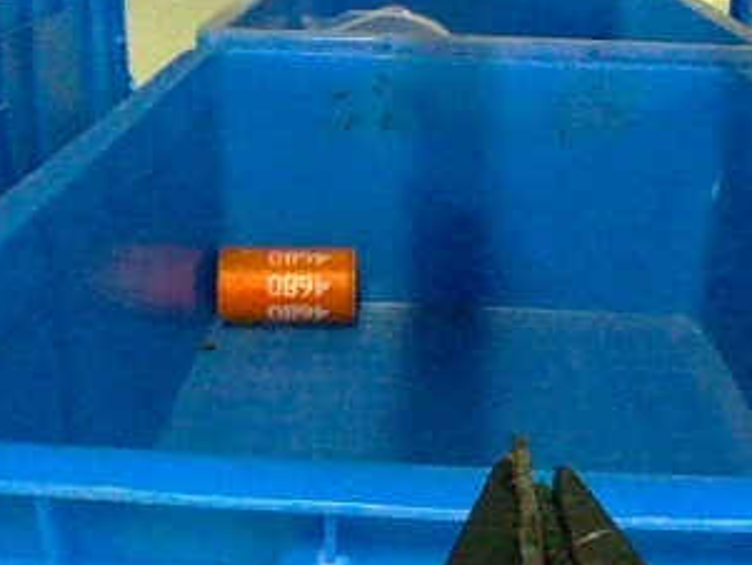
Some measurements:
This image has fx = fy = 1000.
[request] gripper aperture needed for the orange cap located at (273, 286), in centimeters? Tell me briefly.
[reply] 4.3cm, roughly.
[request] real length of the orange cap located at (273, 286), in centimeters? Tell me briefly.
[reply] I'd say 7.8cm.
